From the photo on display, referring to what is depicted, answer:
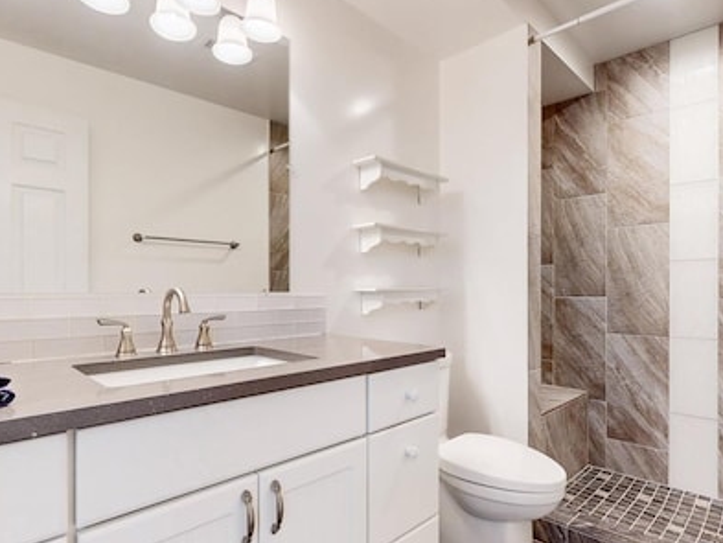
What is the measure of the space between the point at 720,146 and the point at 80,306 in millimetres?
2820

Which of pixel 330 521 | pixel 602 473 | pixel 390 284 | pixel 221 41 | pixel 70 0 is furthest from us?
pixel 602 473

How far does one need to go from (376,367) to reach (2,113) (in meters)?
1.11

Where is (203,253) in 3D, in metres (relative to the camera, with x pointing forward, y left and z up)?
(1.55, 0.51, 0.06)

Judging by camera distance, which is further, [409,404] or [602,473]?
[602,473]

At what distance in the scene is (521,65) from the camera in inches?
83.8

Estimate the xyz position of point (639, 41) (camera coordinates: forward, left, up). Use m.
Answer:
(2.52, -1.48, 1.22)

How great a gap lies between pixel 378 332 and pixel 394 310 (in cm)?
15

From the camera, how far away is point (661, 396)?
2.43 m

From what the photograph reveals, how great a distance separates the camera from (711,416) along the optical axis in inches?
89.5

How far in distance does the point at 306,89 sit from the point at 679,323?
7.09ft

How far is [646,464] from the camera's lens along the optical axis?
8.04 feet

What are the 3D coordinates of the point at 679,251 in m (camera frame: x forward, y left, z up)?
(2.41, -1.65, 0.10)

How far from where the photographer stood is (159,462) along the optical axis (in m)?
0.83

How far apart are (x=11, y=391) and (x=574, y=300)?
8.90ft

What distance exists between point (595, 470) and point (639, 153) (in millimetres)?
1775

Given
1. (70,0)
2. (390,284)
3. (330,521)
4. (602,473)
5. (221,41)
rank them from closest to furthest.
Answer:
(330,521)
(70,0)
(221,41)
(390,284)
(602,473)

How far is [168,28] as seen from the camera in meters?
1.45

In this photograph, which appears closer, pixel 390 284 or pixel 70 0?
pixel 70 0

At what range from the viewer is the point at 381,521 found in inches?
49.0

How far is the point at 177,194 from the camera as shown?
151cm

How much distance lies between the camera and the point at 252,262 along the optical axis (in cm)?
167

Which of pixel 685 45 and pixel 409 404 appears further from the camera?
pixel 685 45
